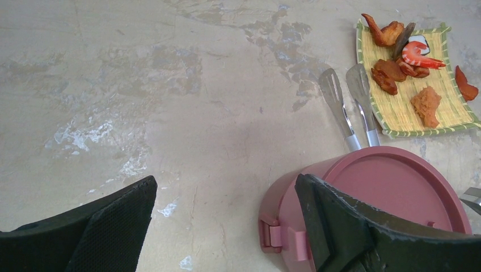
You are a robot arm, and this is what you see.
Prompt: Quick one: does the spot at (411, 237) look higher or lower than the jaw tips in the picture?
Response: Lower

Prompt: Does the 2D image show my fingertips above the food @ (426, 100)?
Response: No

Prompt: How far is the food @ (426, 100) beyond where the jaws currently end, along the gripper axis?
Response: About 23.9 cm

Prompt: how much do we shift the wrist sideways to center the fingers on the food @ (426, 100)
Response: Right 31.9 cm

